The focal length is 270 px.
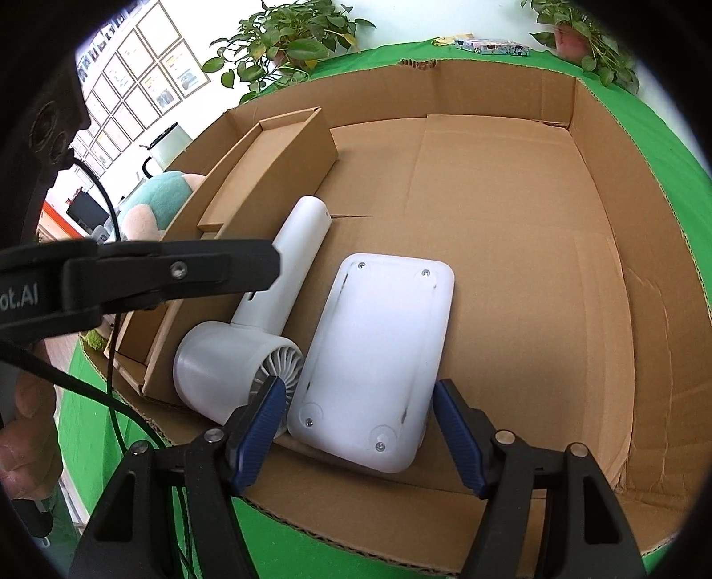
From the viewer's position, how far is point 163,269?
0.208 ft

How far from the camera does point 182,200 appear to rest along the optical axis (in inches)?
7.46

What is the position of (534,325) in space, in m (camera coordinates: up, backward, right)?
(-0.010, -0.131, 0.097)

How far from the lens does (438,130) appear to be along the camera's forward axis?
0.232m

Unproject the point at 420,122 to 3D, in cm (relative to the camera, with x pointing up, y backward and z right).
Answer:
(20.6, -24.9, 6.7)

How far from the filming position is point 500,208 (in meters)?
0.171

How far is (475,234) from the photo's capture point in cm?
16.8

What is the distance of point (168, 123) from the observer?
3.379 feet

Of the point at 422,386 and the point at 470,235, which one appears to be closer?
the point at 422,386

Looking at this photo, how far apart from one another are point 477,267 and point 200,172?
1.122 feet

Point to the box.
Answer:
(623, 311)

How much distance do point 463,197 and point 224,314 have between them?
184 millimetres

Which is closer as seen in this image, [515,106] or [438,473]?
[438,473]

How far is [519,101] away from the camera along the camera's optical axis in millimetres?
191

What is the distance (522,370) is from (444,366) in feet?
0.142

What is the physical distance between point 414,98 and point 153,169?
46.9cm

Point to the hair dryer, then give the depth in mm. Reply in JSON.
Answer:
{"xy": [249, 329], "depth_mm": 132}

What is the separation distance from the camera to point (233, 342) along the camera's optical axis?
0.388 ft

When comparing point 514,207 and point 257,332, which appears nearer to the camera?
point 257,332
